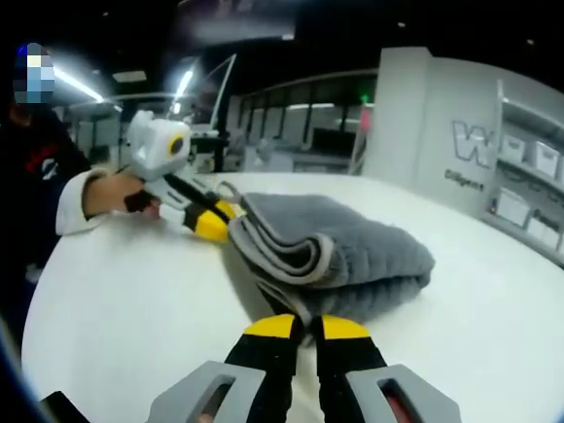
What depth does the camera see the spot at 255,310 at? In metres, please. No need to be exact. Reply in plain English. About 0.16 m.
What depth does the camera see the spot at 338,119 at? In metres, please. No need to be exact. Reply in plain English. About 3.61 m.
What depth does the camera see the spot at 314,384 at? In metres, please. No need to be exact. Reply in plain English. About 0.09 m.
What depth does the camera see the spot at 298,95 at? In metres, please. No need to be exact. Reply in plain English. About 4.26 m.
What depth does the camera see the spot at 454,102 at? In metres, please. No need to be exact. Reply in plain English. About 1.56 m.
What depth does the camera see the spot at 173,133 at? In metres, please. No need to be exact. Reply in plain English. About 0.22 m.
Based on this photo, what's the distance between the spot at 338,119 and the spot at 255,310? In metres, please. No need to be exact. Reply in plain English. Somewhere around 4.09 m.
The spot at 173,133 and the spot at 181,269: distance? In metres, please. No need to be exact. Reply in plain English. I get 0.17 m.
